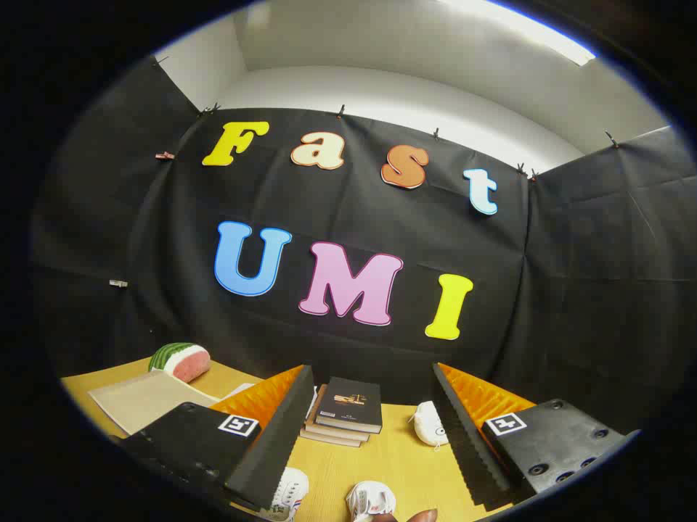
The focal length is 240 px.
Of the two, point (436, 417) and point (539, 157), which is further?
point (539, 157)

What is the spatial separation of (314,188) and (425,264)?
1.926 feet

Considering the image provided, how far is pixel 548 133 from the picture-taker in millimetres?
1119

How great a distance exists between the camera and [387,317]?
2.965ft

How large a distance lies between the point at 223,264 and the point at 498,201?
1.32 m

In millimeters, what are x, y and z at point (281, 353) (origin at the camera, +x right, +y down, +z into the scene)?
(-280, 419, 865)

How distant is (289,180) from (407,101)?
995 millimetres

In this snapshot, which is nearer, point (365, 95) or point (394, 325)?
point (394, 325)

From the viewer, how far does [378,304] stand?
0.91 m

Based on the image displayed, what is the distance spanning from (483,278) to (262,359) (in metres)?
1.04

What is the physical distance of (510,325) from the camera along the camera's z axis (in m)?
0.91

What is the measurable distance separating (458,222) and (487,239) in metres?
0.17

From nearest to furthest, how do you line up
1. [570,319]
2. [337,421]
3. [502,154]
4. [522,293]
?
1. [337,421]
2. [570,319]
3. [522,293]
4. [502,154]

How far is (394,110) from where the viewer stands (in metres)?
1.12

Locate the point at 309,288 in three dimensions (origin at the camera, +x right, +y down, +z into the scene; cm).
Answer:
(-15.2, 11.9, 90.7)

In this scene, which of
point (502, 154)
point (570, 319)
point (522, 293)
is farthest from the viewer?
point (502, 154)

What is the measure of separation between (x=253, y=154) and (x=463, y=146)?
1070 millimetres

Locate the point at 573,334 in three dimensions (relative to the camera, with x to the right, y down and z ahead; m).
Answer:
(0.880, 0.331, 0.578)

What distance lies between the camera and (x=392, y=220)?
37.35 inches

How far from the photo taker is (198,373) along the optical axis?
606mm

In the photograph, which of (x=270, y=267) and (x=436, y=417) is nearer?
(x=436, y=417)

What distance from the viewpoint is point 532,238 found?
0.96 metres

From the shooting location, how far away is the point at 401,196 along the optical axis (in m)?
0.97
